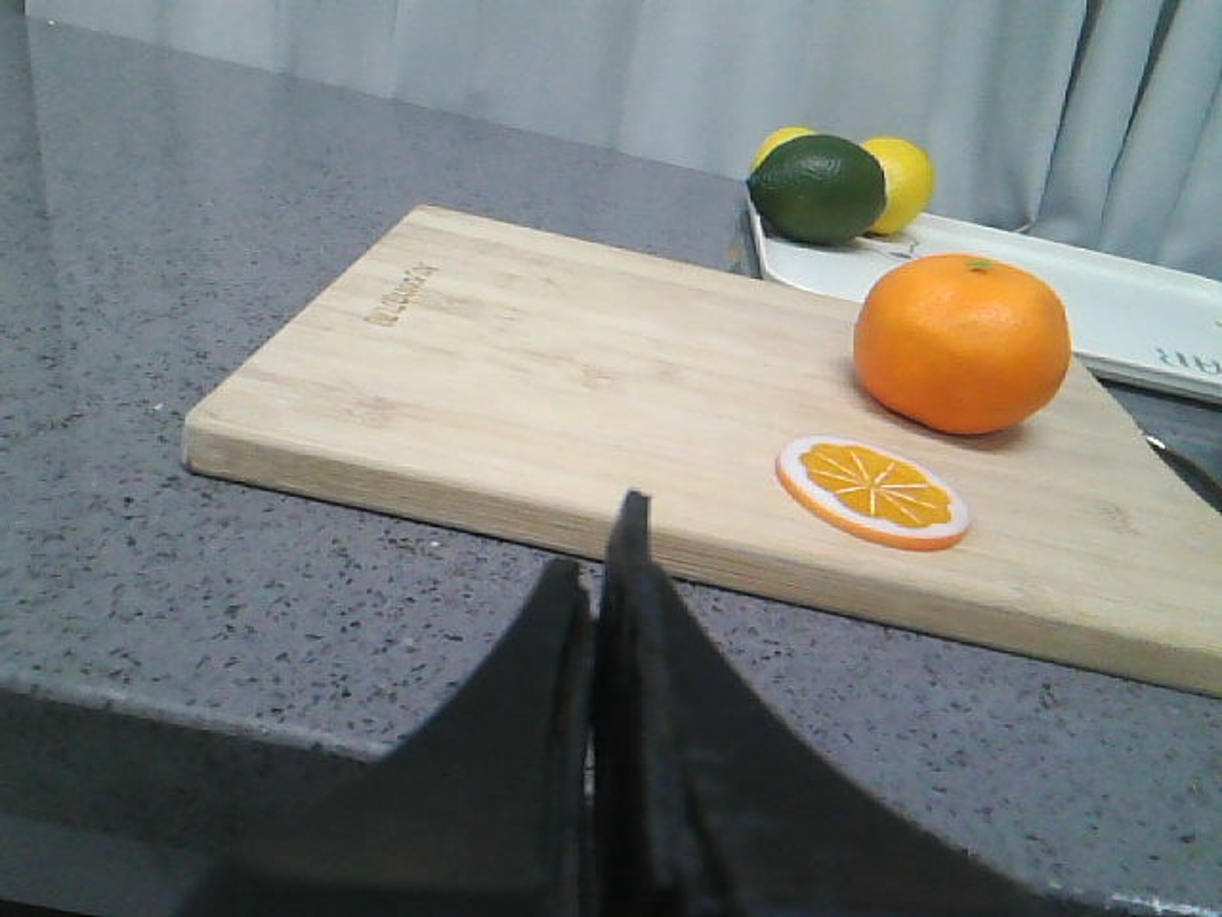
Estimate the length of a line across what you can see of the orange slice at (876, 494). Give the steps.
Real size ≈ 5.6 cm
Edge pixels: (780, 456), (964, 530)
Apparent size = √((964 - 780)² + (530 - 456)²) = 198 px
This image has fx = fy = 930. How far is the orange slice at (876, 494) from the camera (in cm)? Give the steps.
Distance = focal length · real size / apparent size = 930 · 5.6 / 198 = 26.3 cm
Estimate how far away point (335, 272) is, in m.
0.403
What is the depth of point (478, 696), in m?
0.087
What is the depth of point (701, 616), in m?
0.243
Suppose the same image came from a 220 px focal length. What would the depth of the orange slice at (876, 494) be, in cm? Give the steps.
Distance = focal length · real size / apparent size = 220 · 5.6 / 198 = 6.2 cm
